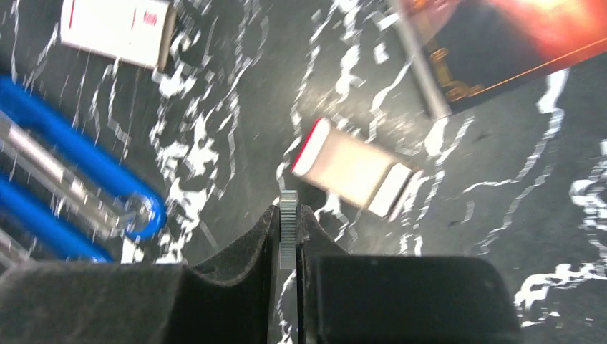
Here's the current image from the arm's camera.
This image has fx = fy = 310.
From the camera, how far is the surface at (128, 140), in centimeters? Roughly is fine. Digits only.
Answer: 22
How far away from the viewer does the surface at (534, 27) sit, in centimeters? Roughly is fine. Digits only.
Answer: 17
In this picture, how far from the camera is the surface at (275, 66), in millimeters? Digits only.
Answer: 206
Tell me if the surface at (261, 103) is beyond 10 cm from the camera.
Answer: Yes.
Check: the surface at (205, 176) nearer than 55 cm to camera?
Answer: Yes.
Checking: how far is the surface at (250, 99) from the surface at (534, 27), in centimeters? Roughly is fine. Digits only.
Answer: 17
